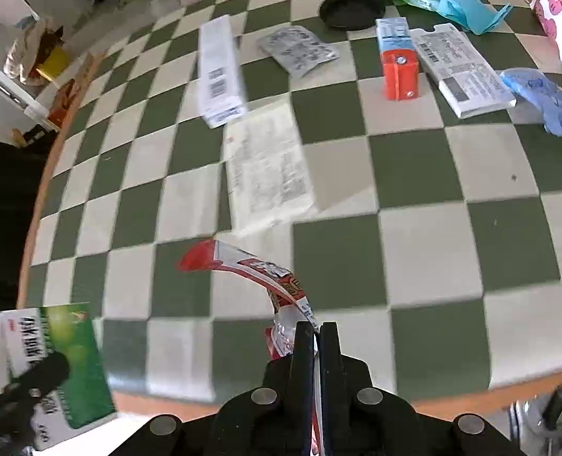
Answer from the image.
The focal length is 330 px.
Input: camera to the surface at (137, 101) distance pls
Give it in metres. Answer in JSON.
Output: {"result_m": 0.432}
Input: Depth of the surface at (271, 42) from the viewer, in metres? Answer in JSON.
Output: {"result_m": 0.373}
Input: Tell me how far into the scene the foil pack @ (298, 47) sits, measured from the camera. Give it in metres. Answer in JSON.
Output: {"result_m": 0.355}
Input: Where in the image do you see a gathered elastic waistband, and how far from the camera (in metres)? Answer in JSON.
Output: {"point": null, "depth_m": null}
